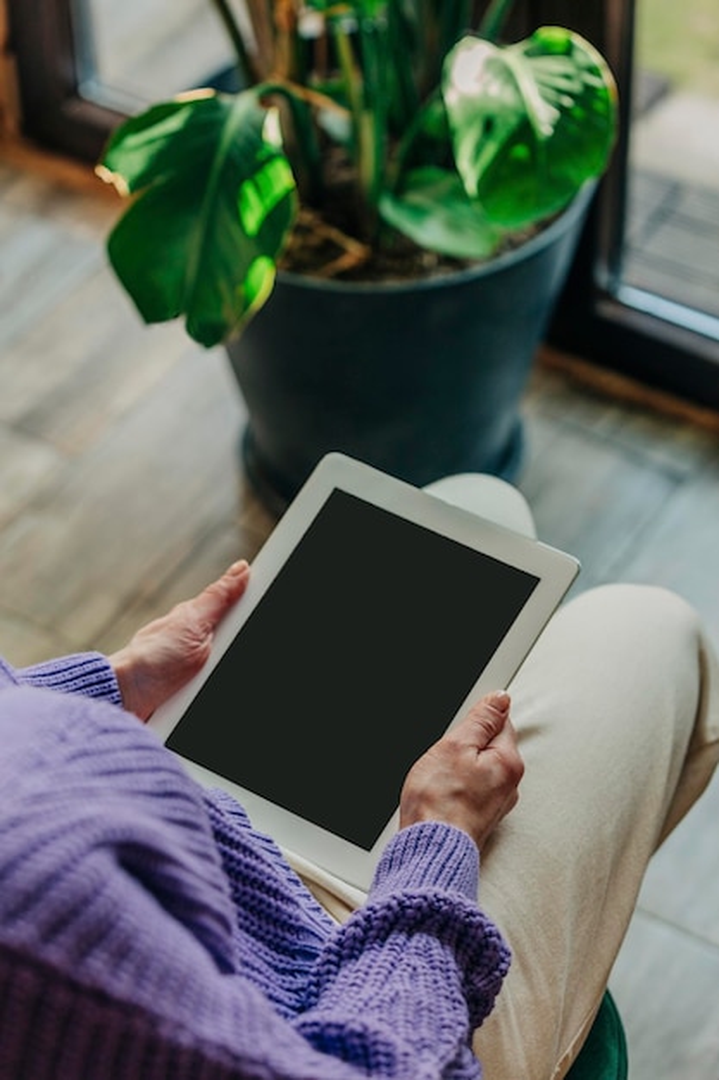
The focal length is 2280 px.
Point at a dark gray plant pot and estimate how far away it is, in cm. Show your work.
Position in the image: (400, 368)
Edges: (245, 430), (559, 292)
Size in pixels = √((559 - 245)² + (430 - 292)²) = 343 px
True size ≈ 32.1 cm
Distance from the camera = focal length · true size / size in pixels = 2280 · 32.1 / 343 = 213.4 cm
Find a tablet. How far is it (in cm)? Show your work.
Position in the image: (356, 658)
Edges: (245, 806), (469, 513)
Size in pixels = √((469 - 245)² + (806 - 513)²) = 369 px
True size ≈ 26.1 cm
Distance from the camera = focal length · true size / size in pixels = 2280 · 26.1 / 369 = 161.3 cm
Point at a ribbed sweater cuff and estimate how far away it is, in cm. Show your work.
Position in the image: (430, 861)
Edges: (378, 865), (478, 858)
Size in pixels = √((478 - 378)² + (865 - 858)²) = 100 px
True size ≈ 6.6 cm
Distance from the camera = focal length · true size / size in pixels = 2280 · 6.6 / 100 = 150.5 cm
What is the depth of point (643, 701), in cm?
165.7
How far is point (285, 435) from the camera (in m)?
2.25
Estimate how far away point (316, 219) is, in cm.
217.3
